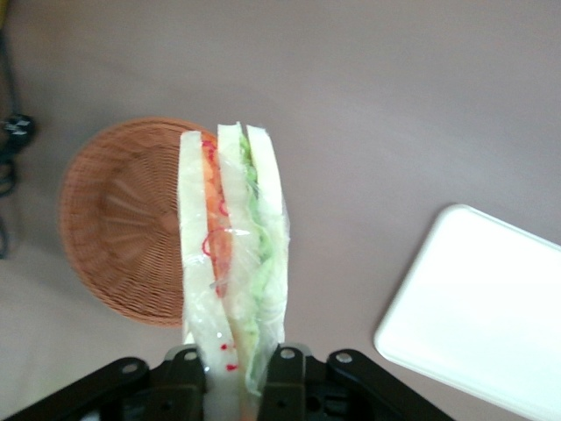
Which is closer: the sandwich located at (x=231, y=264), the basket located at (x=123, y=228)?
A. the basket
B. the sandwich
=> B
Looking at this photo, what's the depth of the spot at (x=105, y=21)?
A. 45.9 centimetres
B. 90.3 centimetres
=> A
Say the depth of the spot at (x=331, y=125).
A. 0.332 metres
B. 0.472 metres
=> B
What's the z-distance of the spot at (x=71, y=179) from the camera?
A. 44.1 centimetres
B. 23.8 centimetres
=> A
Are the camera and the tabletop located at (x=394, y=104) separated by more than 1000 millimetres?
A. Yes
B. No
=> B
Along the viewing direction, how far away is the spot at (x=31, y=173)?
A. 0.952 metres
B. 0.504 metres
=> B
